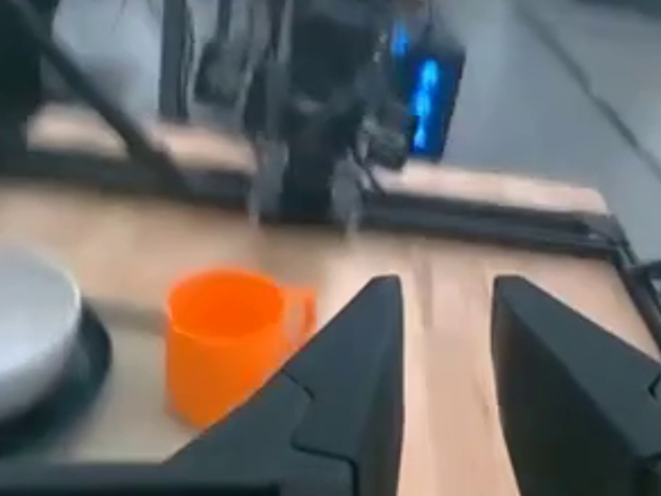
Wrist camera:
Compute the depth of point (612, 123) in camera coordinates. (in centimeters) I'd estimate 351.2 cm.
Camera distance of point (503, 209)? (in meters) 0.877 m or so.
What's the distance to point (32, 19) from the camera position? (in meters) That's 0.734 m.
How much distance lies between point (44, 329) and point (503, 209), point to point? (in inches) Just about 21.2 in.
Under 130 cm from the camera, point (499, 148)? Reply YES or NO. NO.
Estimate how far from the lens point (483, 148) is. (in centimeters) It's 297.7 cm away.
